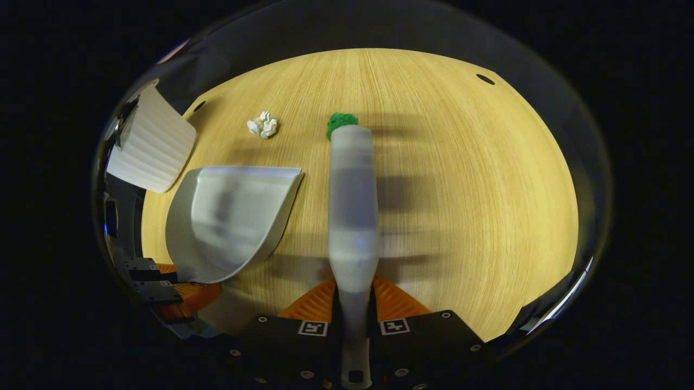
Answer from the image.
**Question:** distance from camera to point [261, 179]? In centimeters, please. Just the number.
**Answer:** 18.7

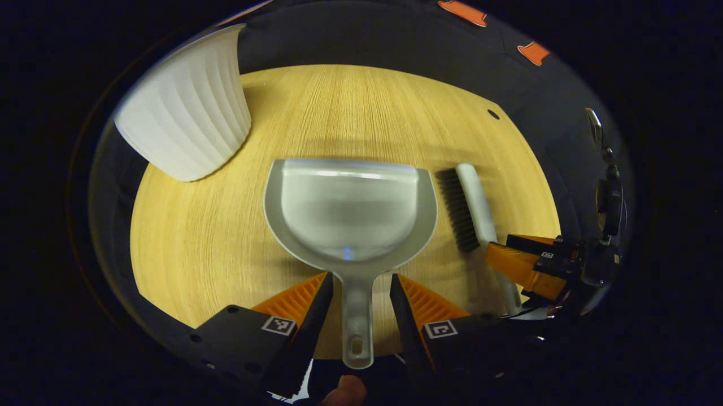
**Question:** distance from camera to point [437, 310]? In centimeters, please. Just the number.
**Answer:** 8.8

